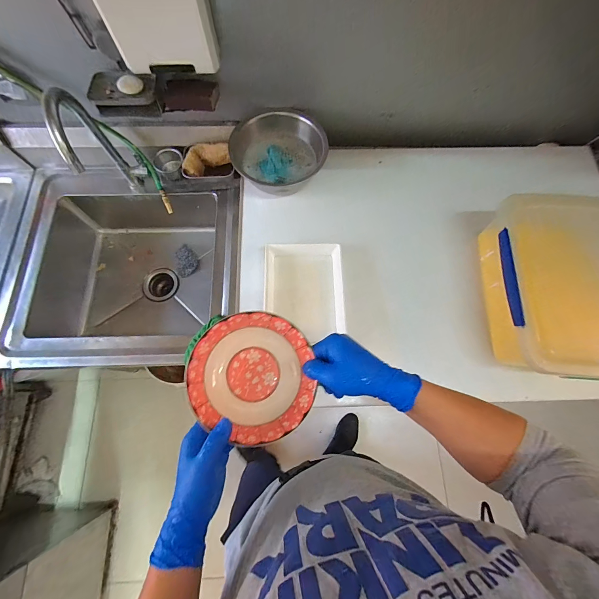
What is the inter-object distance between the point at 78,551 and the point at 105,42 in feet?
5.027

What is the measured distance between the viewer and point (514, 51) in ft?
2.828

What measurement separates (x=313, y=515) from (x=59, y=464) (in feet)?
5.407

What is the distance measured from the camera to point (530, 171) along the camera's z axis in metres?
0.828

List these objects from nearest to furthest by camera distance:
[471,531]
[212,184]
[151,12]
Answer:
[471,531]
[151,12]
[212,184]

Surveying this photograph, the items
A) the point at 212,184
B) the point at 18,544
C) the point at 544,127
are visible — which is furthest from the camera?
the point at 18,544

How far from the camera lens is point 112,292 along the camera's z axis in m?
0.957

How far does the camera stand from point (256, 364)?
42.0 cm

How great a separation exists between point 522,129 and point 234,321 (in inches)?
44.81

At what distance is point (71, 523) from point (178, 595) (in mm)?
1539

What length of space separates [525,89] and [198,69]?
3.206 feet

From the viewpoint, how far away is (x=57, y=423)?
146.9 cm

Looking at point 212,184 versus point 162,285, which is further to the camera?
point 162,285

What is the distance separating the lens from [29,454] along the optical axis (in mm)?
1375

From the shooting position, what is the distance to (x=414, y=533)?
0.247m

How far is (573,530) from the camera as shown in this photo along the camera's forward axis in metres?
0.225

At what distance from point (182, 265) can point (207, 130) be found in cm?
40.2

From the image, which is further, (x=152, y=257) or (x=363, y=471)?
(x=152, y=257)

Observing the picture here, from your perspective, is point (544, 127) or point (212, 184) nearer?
point (212, 184)

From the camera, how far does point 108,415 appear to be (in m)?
1.470

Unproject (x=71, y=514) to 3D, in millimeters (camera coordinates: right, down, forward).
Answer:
(-1052, 994, 1325)

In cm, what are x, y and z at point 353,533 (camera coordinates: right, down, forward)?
(5.1, 22.3, 27.4)

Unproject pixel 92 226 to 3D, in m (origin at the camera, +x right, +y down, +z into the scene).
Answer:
(-0.693, -0.243, 0.962)
